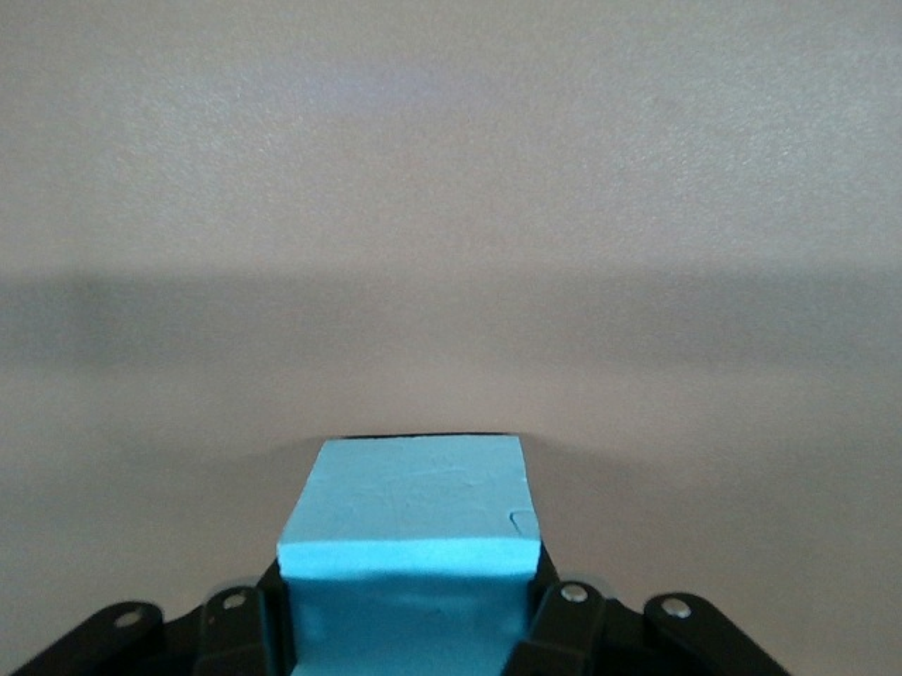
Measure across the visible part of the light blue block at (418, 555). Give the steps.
Actual size ≈ 5.7 cm
Endpoints: (278, 555), (539, 555)
Size in pixels = 539 - 278 = 261 px
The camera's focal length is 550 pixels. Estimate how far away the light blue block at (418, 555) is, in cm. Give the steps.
Depth = focal length * actual size / size in pixels = 550 * 5.7 / 261 = 12.0 cm
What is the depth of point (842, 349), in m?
0.173
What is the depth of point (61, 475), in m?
0.188
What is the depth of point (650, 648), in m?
0.102
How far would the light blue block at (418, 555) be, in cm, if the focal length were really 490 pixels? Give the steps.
Depth = focal length * actual size / size in pixels = 490 * 5.7 / 261 = 10.7 cm
